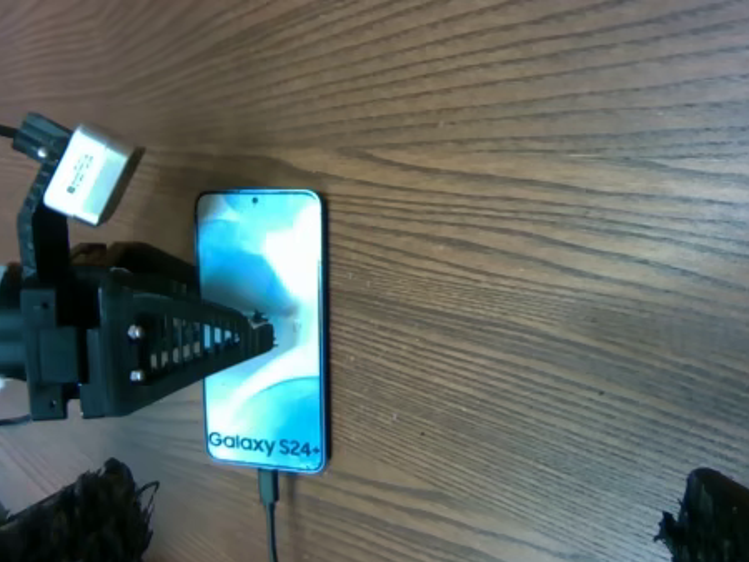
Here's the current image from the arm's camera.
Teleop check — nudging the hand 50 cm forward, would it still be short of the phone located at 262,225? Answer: No
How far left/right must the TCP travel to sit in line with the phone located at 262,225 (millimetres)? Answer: 88 mm to the left
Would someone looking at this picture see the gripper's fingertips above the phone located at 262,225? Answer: No
